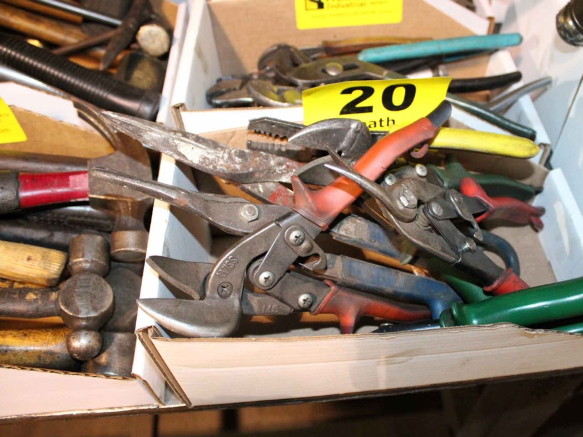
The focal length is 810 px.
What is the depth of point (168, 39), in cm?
64.8
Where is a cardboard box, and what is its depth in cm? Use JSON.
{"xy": [374, 351], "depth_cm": 47.5}
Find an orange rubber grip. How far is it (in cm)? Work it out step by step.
Position in the image: (366, 167)
Endpoints: (300, 213), (431, 123)
Size in the image = sqrt((431 - 300)^2 + (213 - 123)^2) = 159 px
Real size: about 9.4 cm
Distance = focal length * real size / size in the image = 810 * 9.4 / 159 = 47.9 cm
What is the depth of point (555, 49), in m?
0.634
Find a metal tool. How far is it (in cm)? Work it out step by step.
Position in the image: (282, 253)
Endpoints: (162, 325), (446, 117)
Size in the image = sqrt((446 - 162)^2 + (325 - 117)^2) = 352 px
Real size: about 20.6 cm
Distance = focal length * real size / size in the image = 810 * 20.6 / 352 = 47.4 cm
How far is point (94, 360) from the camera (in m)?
0.500
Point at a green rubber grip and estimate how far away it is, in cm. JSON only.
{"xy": [545, 301], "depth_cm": 49.0}
